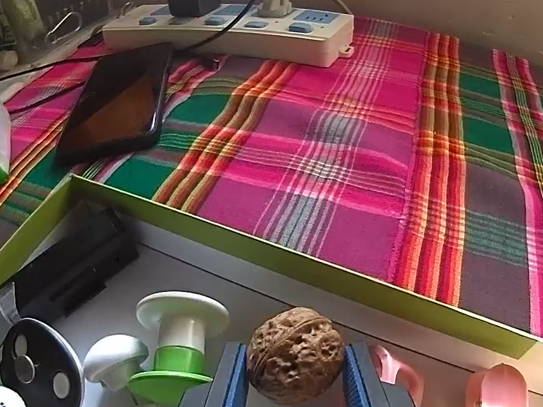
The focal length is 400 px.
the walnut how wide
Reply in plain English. Side to side, the width of the walnut is about 1.2in.
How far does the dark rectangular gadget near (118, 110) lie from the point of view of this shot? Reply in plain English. The dark rectangular gadget near (118, 110) lies at roughly 9.6in from the camera.
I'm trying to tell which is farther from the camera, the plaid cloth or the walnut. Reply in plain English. Depth comparison of the plaid cloth and the walnut: the farther is the plaid cloth.
